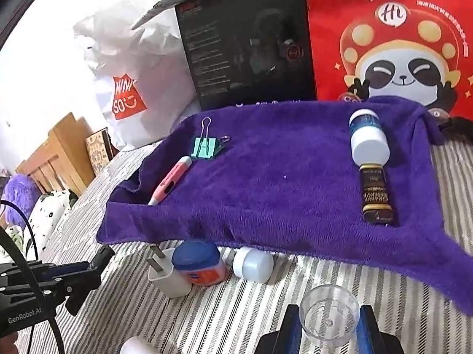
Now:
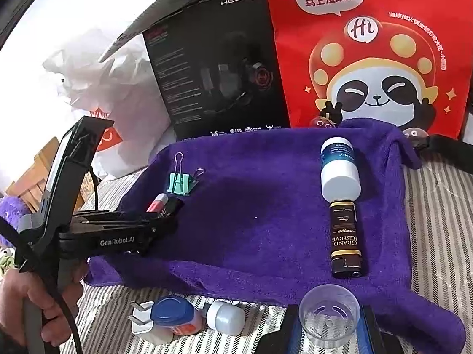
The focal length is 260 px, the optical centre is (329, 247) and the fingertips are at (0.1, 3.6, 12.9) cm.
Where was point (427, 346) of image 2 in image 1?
[459, 294]
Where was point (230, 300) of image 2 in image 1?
[259, 247]
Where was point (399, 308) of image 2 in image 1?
[434, 255]
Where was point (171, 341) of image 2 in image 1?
[189, 292]
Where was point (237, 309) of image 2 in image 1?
[267, 255]
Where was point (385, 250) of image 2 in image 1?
[416, 205]
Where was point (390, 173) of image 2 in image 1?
[417, 142]
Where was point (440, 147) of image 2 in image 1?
[461, 128]
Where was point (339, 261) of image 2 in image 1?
[371, 214]
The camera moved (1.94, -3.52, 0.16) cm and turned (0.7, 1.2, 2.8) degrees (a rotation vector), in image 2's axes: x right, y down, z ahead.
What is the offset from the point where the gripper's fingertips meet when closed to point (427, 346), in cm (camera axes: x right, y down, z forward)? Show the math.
In image 1: (459, 294)
Lens distortion: too large to triangulate
Depth ≈ 15.1 cm
Right of the camera ≈ 6.3 cm
Down from the camera ≈ 6.4 cm
From the fingertips = (right, down, depth) - fingertips = (6.3, 6.4, 15.1) - (0.1, 3.6, 12.9) = (6.2, 2.8, 2.2) cm
Is that point where the fingertips would close? no
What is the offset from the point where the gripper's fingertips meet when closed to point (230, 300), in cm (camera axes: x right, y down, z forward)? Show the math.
In image 1: (259, 247)
Lens distortion: too large to triangulate
Depth ≈ 19.6 cm
Right of the camera ≈ -8.0 cm
Down from the camera ≈ 4.3 cm
From the fingertips = (right, down, depth) - fingertips = (-8.0, 4.3, 19.6) - (0.1, 3.6, 12.9) = (-8.1, 0.7, 6.7) cm
Is that point where the fingertips would close? no
